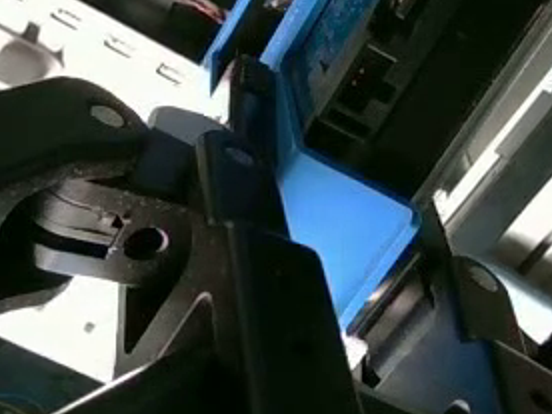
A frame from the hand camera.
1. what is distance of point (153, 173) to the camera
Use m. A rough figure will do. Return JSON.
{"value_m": 0.12}
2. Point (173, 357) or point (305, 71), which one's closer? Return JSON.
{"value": "point (173, 357)"}
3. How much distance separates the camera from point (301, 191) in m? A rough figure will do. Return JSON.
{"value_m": 0.14}
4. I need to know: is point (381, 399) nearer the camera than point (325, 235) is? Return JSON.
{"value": true}
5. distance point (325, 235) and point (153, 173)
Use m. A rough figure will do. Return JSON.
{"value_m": 0.04}
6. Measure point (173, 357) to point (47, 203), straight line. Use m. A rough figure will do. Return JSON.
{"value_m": 0.03}
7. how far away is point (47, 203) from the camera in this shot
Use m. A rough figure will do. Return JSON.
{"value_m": 0.11}
